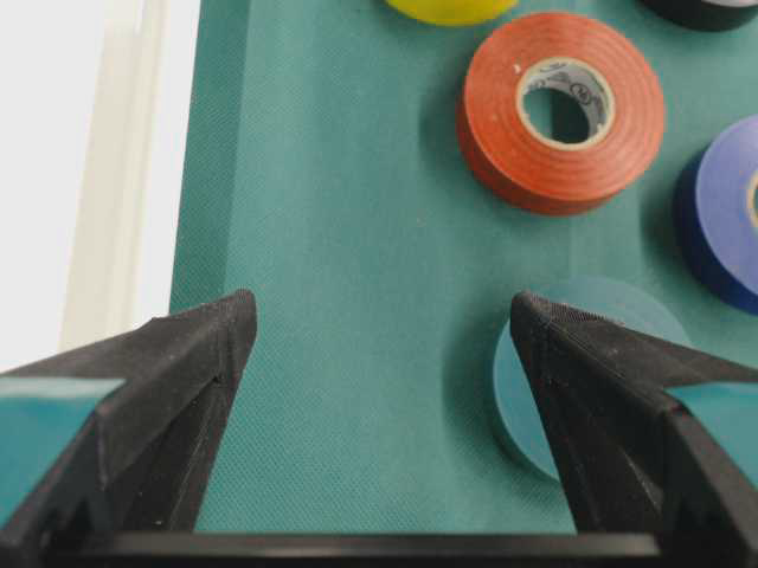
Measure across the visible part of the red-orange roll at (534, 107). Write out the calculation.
Physical size ≈ 7.2 cm
Edges: (464, 89), (660, 140)
Apparent size = √((660 - 464)² + (140 - 89)²) = 203 px
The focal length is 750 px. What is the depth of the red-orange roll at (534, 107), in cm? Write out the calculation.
Depth = focal length · physical size / apparent size = 750 · 7.2 / 203 = 26.6 cm
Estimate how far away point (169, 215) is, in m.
0.22
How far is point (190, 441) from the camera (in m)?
0.13
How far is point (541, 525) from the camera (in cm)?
24.5
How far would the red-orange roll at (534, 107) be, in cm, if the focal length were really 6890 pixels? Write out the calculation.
Depth = focal length · physical size / apparent size = 6890 · 7.2 / 203 = 244.4 cm
